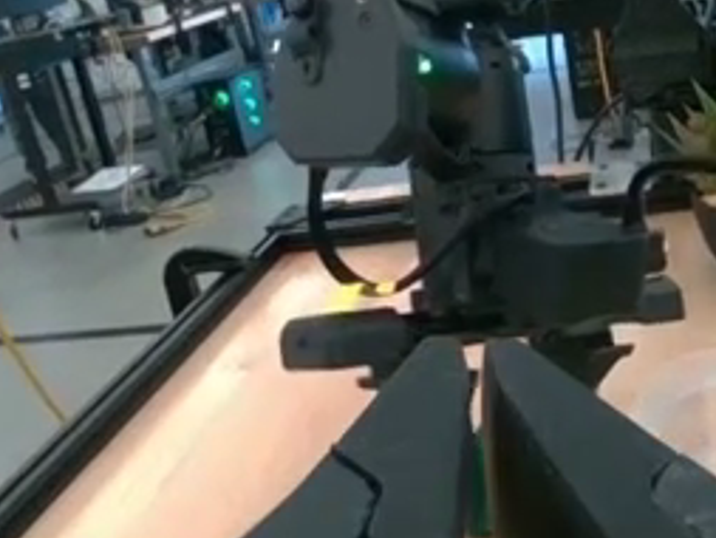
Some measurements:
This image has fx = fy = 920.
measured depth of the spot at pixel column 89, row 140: 507 cm
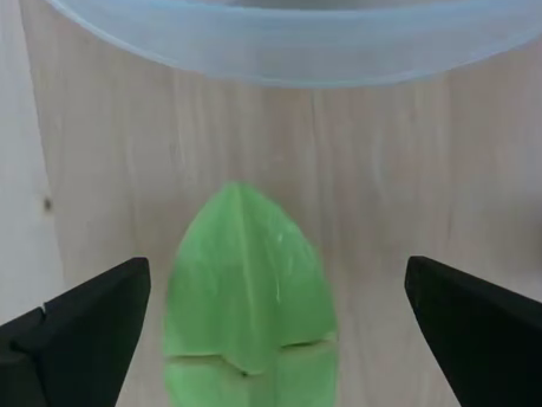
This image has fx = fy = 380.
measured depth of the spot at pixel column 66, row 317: 7 cm
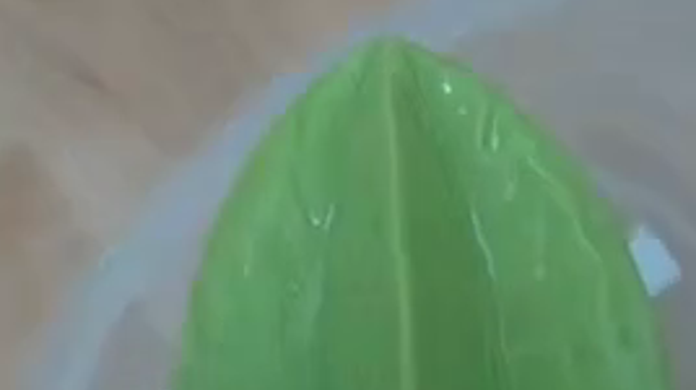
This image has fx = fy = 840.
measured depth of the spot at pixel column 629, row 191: 18 cm
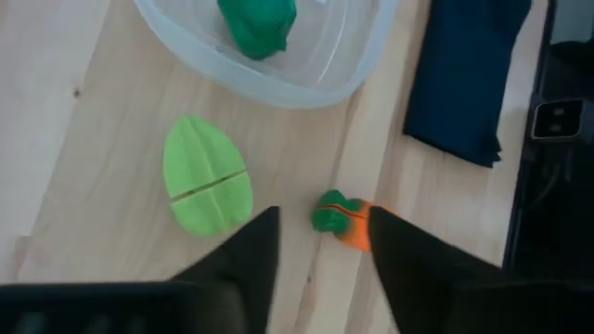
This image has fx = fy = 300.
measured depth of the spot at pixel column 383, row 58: 27 cm
